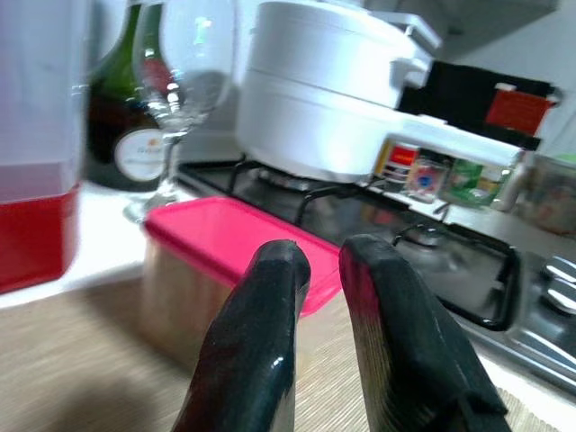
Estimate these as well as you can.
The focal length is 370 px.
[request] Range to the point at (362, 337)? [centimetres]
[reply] 8.1 cm
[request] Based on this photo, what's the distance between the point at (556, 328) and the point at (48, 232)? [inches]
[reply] 14.1 in
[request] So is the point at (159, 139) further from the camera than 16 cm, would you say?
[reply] Yes
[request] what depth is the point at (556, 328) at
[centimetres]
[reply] 28.2 cm
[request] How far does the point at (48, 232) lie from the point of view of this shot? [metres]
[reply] 0.198 m
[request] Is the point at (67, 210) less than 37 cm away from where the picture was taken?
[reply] Yes
